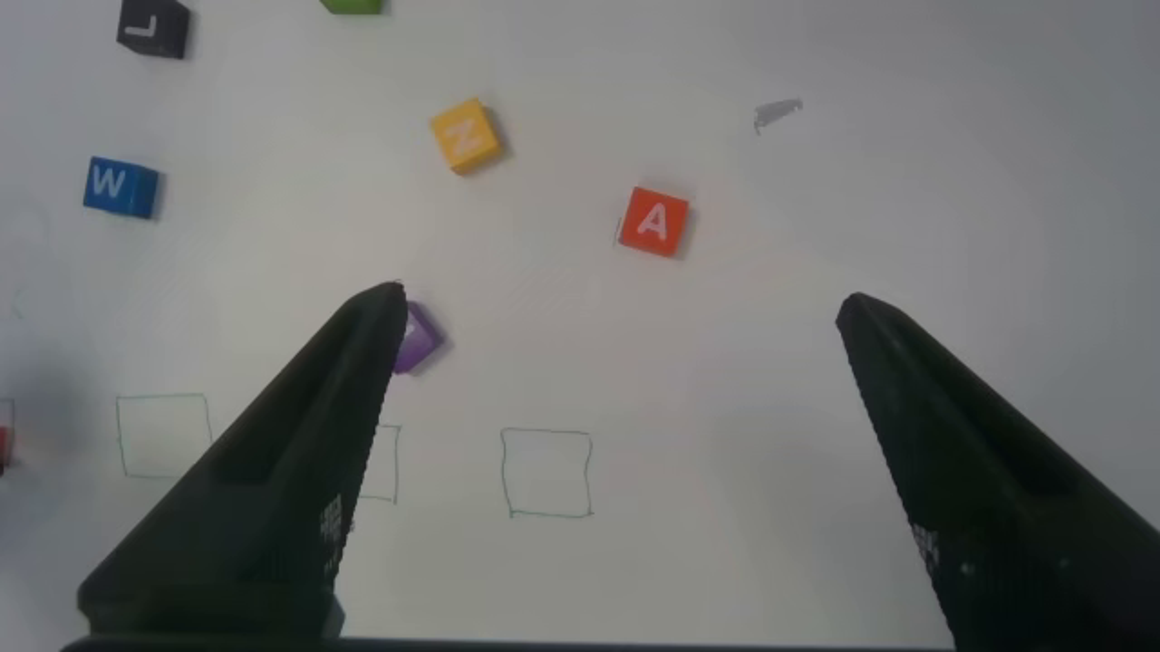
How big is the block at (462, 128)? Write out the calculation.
Real size ~ 3.2 cm
Opposite edges: (453, 110), (480, 163)
Apparent size = sqrt((480 - 453)**2 + (163 - 110)**2) = 59 px
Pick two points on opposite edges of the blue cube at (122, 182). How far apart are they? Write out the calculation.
Real size ~ 2.9 cm
Opposite edges: (116, 213), (126, 163)
Apparent size = sqrt((126 - 116)**2 + (213 - 163)**2) = 51 px
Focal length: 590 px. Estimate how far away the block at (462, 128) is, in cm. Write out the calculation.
Distance from the camera = focal length * real size / apparent size = 590 * 3.2 / 59 = 32.0 cm
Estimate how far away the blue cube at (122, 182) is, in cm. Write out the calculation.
Distance from the camera = focal length * real size / apparent size = 590 * 2.9 / 51 = 33.5 cm
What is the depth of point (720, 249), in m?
0.322
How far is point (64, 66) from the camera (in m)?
0.350
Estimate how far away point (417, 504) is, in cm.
33.4
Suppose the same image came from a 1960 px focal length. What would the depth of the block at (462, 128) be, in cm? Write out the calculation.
Distance from the camera = focal length * real size / apparent size = 1960 * 3.2 / 59 = 106.3 cm
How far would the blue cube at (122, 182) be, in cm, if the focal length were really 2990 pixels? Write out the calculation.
Distance from the camera = focal length * real size / apparent size = 2990 * 2.9 / 51 = 170.0 cm
